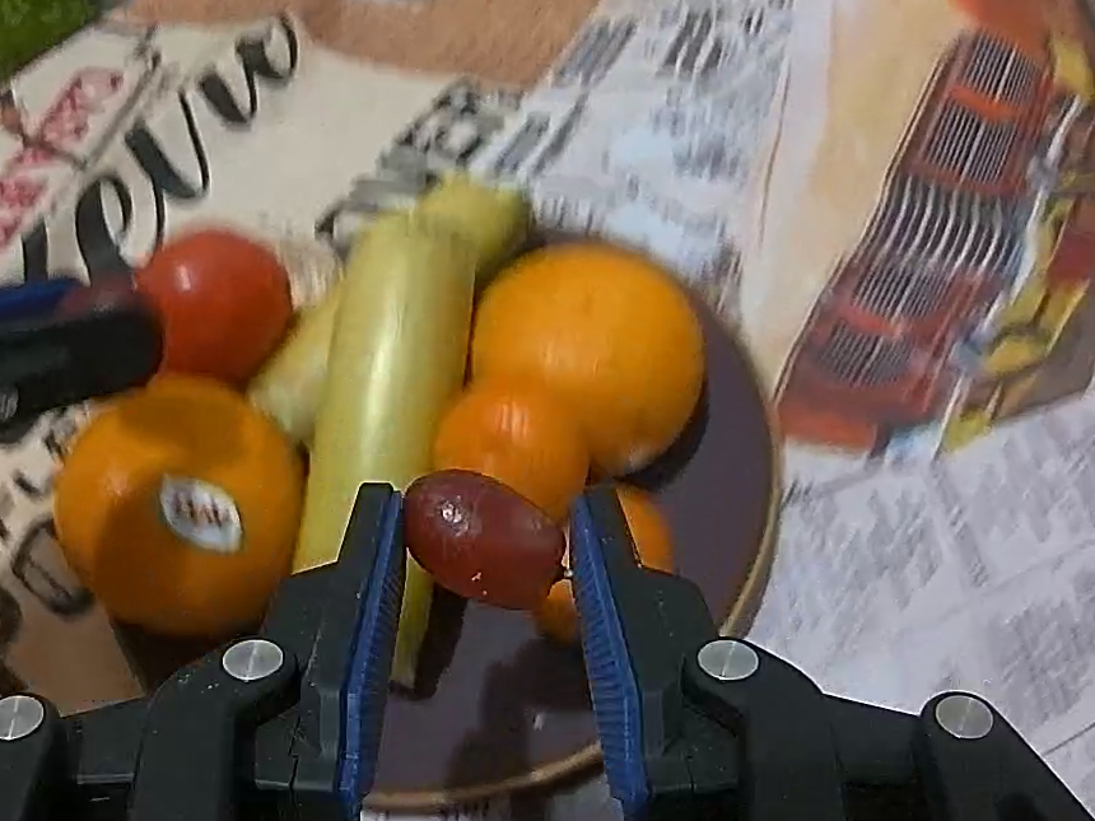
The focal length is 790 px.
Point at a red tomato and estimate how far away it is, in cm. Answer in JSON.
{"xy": [215, 285], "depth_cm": 20.6}
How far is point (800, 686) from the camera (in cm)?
7.1
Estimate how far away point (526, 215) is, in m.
0.25
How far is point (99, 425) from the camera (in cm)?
17.6
